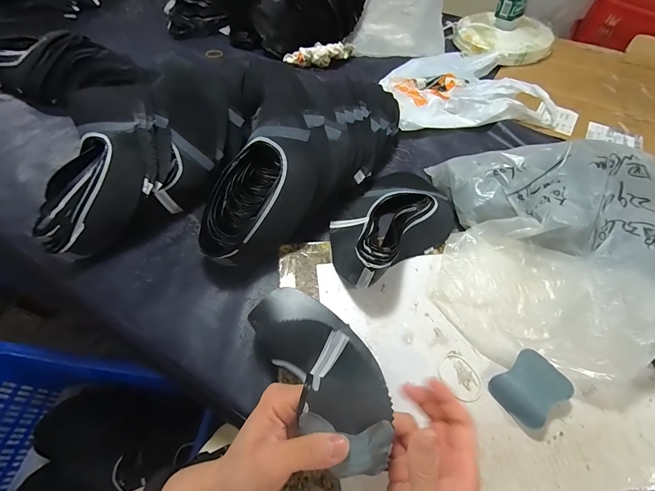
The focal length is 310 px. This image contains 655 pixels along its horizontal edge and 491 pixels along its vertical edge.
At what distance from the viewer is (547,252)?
0.429m

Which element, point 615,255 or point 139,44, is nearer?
point 615,255

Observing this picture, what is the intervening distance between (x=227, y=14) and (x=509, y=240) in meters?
0.908

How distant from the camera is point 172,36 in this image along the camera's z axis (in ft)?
2.818

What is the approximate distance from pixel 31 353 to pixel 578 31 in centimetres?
264.2

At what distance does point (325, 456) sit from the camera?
209mm

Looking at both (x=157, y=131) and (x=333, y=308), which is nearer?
(x=333, y=308)

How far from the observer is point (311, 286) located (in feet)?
1.395

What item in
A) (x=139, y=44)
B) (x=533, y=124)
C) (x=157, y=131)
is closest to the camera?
(x=157, y=131)

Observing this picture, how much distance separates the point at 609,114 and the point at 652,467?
67.2 centimetres

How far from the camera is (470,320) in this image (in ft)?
1.303

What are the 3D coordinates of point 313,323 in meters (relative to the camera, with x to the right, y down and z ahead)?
(-0.014, 0.081, 0.322)

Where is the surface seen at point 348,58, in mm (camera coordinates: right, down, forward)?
(55, -483, 794)

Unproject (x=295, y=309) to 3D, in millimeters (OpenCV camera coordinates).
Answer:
(-41, 81, 392)

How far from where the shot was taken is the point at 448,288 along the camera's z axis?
414 mm

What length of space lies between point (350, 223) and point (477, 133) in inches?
14.00

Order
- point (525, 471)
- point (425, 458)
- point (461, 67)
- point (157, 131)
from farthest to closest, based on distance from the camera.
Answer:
point (461, 67) → point (157, 131) → point (525, 471) → point (425, 458)

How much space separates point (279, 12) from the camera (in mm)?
824

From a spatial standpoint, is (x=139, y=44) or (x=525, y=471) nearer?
(x=525, y=471)

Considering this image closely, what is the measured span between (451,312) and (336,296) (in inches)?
5.95

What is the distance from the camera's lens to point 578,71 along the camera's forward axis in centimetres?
75.3

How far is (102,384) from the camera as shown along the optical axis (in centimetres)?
98.0

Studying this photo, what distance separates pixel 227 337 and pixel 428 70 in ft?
2.352
